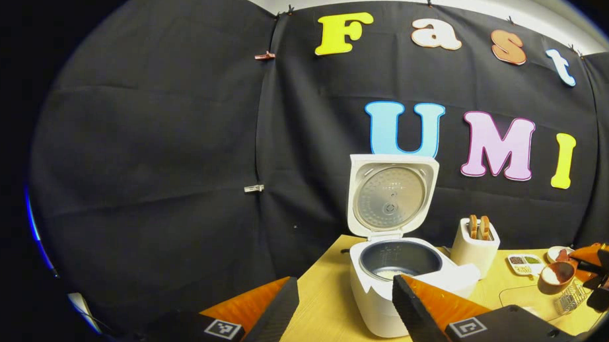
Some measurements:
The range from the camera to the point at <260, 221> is 100.2 centimetres.
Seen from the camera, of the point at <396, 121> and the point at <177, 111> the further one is the point at <396, 121>.
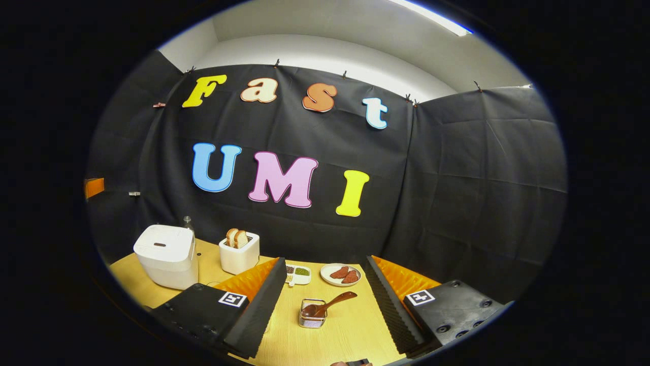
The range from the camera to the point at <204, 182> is 74.7 centimetres.
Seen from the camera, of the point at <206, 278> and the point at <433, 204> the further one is the point at <433, 204>.
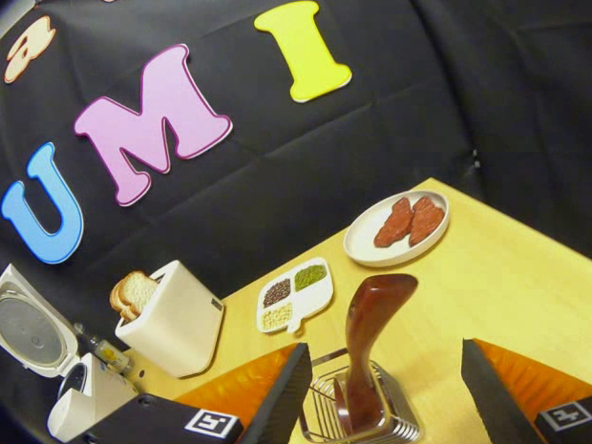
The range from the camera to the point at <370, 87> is 67.2 centimetres.
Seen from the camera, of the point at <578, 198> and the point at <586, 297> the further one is the point at <578, 198>.
